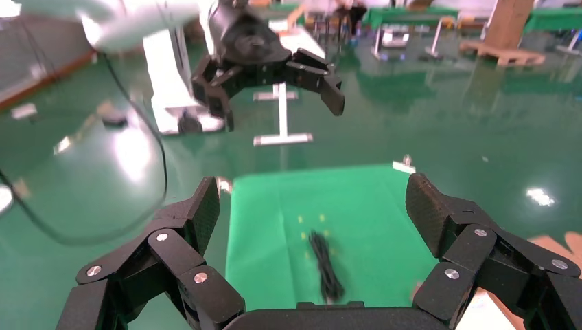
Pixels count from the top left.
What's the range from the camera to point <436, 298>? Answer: 7.2 cm
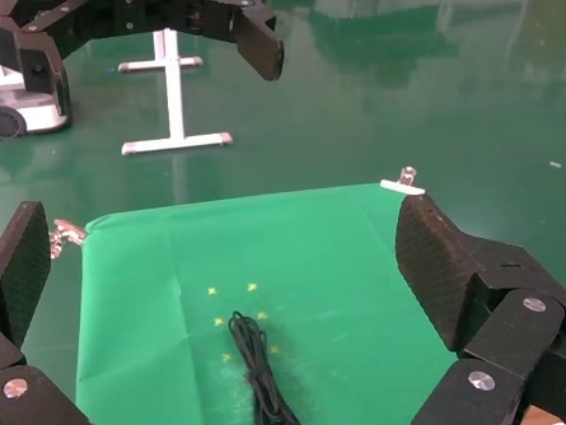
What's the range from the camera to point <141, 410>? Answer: 64.7 cm
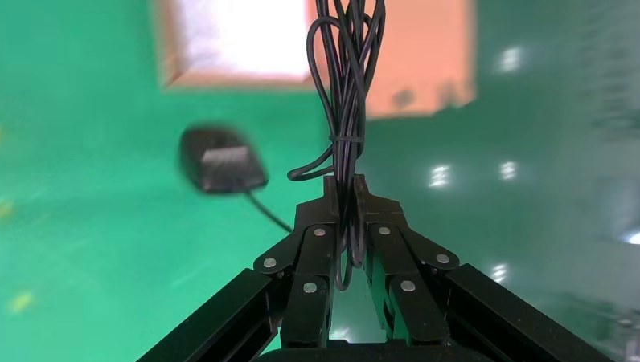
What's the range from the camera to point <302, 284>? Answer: 9.0 cm
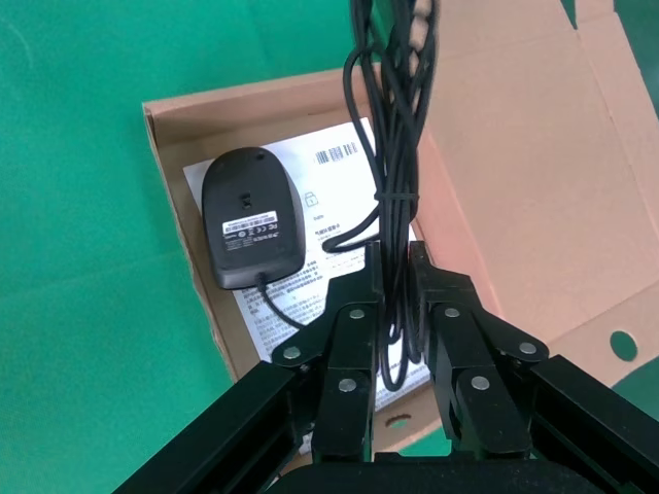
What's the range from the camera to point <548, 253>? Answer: 31.4 cm
